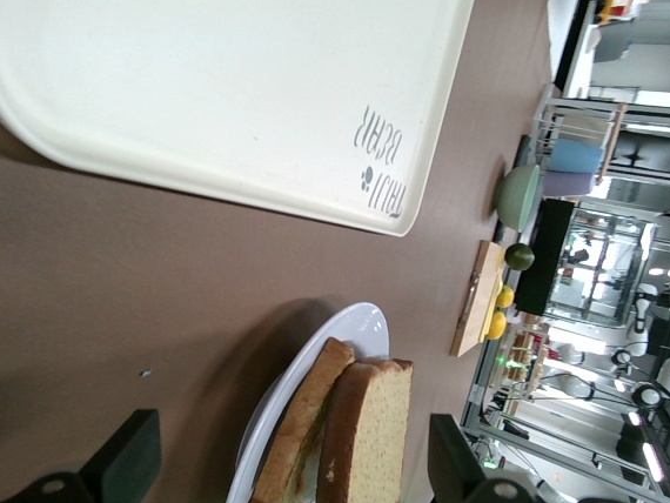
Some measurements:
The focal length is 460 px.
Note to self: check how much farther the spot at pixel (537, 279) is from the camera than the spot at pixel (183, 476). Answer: about 157.1 cm
